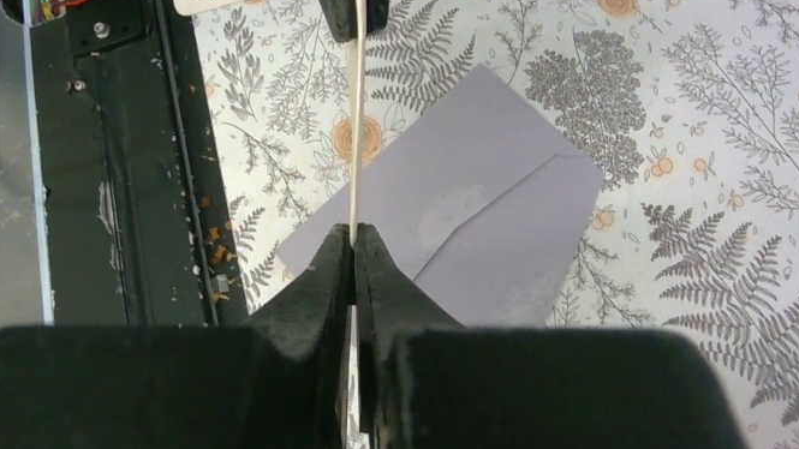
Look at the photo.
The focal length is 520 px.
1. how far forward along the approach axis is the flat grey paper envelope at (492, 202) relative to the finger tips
~15 centimeters
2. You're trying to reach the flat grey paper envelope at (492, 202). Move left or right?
Right
